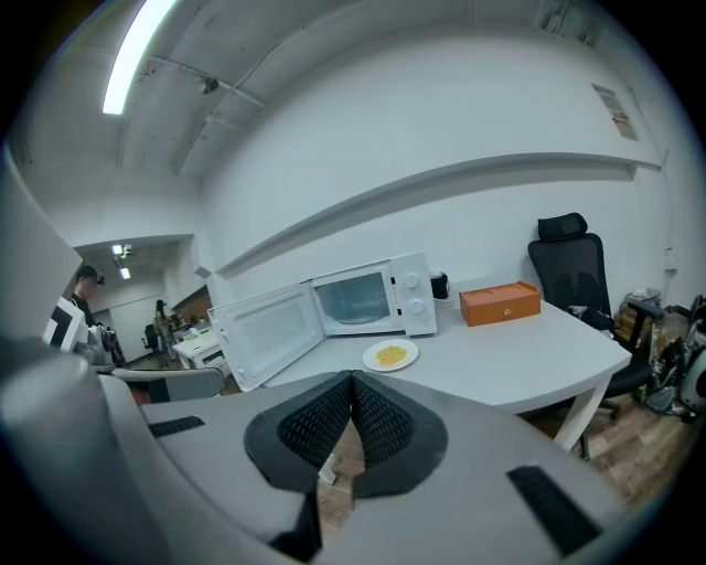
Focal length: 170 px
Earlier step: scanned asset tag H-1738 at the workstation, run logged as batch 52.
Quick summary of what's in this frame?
A gripper faces a white table holding an open white microwave, a plate of yellow food and an orange box, with a black office chair to the right and people in the background on the left.
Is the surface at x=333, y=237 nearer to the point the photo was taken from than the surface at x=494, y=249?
nope
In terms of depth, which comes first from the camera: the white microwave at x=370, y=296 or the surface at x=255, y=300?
Pretty sure it's the surface at x=255, y=300.
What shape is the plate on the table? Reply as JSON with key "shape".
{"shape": "round"}
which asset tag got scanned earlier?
H-1738
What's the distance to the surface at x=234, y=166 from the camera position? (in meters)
I'd say 1.530 metres.
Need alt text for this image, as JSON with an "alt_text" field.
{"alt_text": "Wide-angle gripper view of a white table with an open microwave, a plate of yellow food and an orange box"}
